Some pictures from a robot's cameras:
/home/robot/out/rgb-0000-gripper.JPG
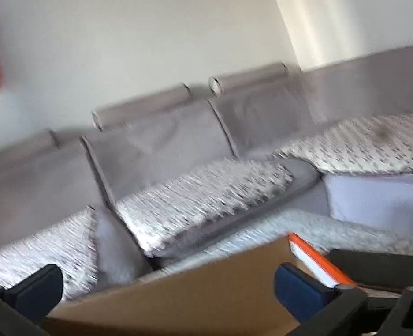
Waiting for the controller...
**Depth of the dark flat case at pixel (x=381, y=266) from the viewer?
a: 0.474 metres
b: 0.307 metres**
b: 0.307 metres

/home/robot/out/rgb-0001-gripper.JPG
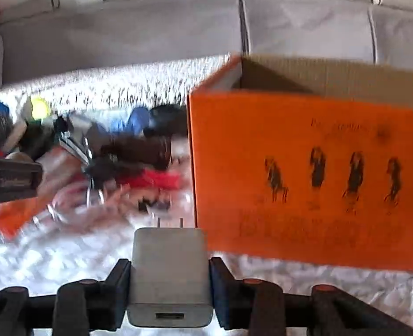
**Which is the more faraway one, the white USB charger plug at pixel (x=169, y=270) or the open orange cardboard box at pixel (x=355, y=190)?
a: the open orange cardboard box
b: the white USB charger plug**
a: the open orange cardboard box

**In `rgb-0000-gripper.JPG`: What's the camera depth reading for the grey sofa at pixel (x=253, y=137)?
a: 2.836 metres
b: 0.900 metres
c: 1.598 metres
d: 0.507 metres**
c: 1.598 metres

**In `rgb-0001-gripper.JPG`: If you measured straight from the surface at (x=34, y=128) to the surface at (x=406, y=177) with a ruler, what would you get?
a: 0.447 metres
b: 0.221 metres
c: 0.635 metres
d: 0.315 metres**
d: 0.315 metres

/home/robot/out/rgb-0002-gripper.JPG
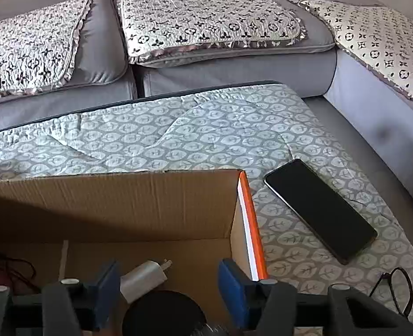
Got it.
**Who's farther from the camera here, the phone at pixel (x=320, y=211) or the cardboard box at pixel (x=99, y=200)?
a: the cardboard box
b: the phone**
b: the phone

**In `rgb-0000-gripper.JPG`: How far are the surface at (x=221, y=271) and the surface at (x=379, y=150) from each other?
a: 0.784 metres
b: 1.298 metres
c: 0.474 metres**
a: 0.784 metres

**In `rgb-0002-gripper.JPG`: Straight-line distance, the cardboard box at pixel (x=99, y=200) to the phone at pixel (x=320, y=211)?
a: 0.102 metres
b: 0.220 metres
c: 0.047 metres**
b: 0.220 metres

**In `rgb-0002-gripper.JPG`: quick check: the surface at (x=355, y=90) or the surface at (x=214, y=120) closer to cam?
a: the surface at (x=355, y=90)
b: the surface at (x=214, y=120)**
b: the surface at (x=214, y=120)

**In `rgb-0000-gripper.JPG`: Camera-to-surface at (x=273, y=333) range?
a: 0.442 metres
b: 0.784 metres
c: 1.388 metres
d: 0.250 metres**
d: 0.250 metres

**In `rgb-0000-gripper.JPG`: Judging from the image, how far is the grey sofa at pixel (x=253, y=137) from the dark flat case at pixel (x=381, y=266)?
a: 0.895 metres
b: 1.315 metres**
b: 1.315 metres

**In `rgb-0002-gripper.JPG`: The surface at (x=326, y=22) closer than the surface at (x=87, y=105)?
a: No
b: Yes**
a: No

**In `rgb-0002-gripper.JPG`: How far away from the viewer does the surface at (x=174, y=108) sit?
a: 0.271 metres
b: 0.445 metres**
b: 0.445 metres

